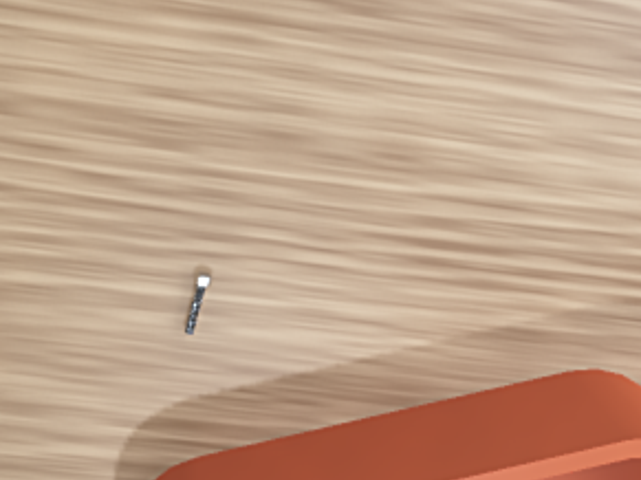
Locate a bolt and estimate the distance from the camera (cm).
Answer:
[197,300], 28.7 cm

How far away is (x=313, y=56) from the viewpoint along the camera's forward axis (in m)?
0.273

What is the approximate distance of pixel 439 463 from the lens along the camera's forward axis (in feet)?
0.909

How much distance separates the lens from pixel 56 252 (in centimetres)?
28.1

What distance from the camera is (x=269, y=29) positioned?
270mm

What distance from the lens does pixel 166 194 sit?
0.280m
